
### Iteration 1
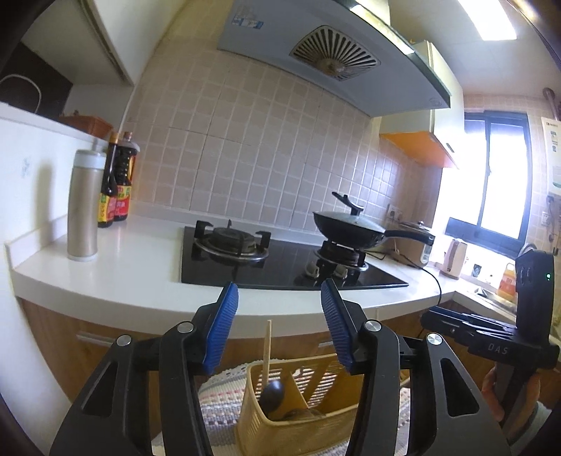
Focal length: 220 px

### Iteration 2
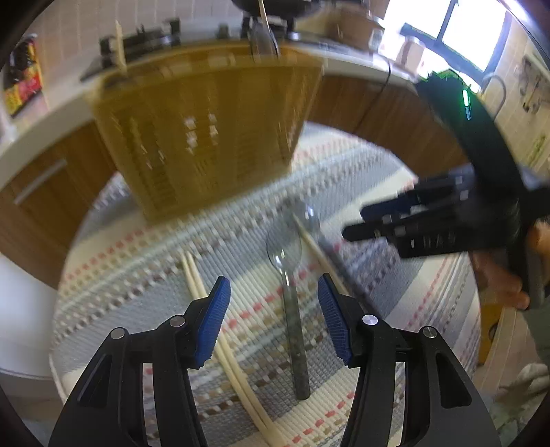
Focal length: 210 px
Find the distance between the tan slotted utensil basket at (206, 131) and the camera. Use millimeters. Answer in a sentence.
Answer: The depth is 143 millimetres.
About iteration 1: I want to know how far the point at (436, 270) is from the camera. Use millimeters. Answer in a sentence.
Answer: I'd estimate 1132 millimetres.
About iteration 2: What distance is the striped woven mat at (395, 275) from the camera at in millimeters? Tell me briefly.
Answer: 203 millimetres, roughly.
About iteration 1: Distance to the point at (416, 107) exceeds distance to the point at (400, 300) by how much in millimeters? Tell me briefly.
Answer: Around 209 millimetres, I think.
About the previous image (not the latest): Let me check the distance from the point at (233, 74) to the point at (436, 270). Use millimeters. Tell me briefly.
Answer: Best guess: 1577 millimetres.
